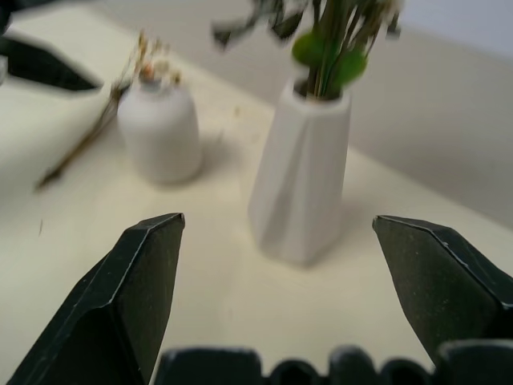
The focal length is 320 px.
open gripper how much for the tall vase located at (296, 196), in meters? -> My estimate is 0.062 meters.
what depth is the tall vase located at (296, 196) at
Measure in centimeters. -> The camera is 22.0 centimeters from the tall vase located at (296, 196).
